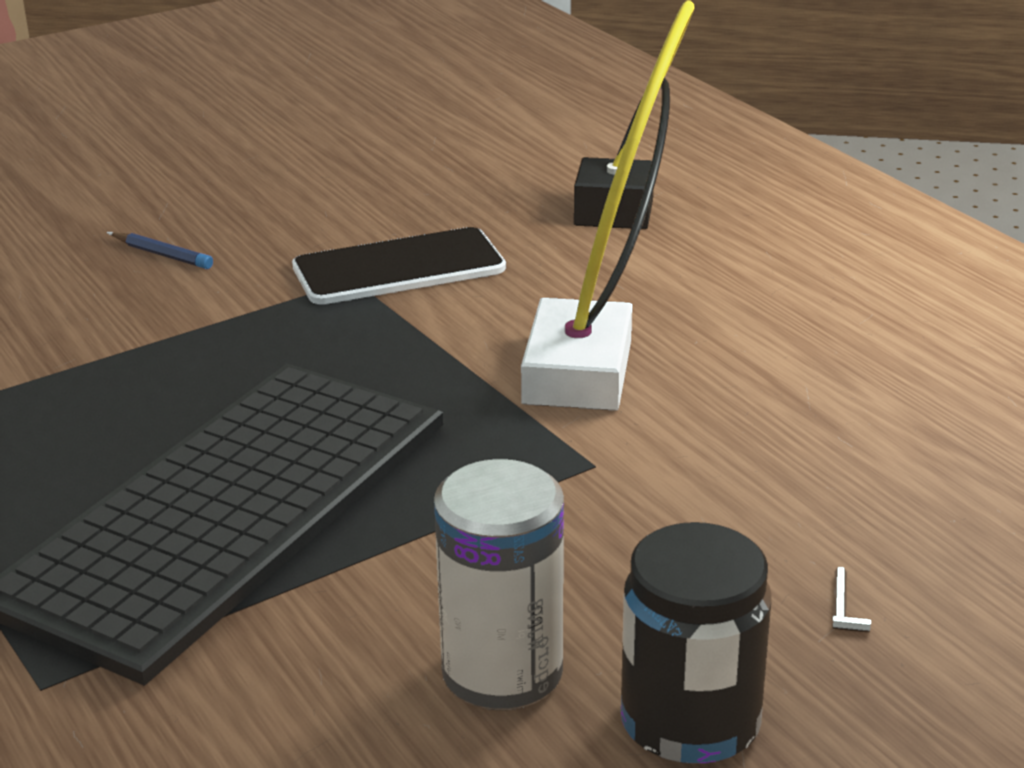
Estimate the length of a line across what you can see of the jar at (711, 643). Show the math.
Actual size ≈ 7.1 cm
Endpoints: (623, 637), (767, 648)
Size in pixels = √((767 - 623)² + (648 - 637)²) = 144 px
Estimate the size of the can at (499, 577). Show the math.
Actual size ≈ 13.3 cm
Endpoints: (499, 459), (499, 709)
Size in pixels = 709 - 459 = 250 px
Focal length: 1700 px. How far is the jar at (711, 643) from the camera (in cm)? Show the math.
Depth = focal length · actual size / size in pixels = 1700 · 7.1 / 144 = 83.8 cm
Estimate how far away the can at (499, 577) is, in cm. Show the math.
Depth = focal length · actual size / size in pixels = 1700 · 13.3 / 250 = 90.4 cm
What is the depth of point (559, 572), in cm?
87.9
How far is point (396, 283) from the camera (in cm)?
130.4
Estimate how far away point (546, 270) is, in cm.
133.8
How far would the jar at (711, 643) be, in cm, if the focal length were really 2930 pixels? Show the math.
Depth = focal length · actual size / size in pixels = 2930 · 7.1 / 144 = 144.5 cm
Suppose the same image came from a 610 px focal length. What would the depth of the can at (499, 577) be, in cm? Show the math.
Depth = focal length · actual size / size in pixels = 610 · 13.3 / 250 = 32.5 cm
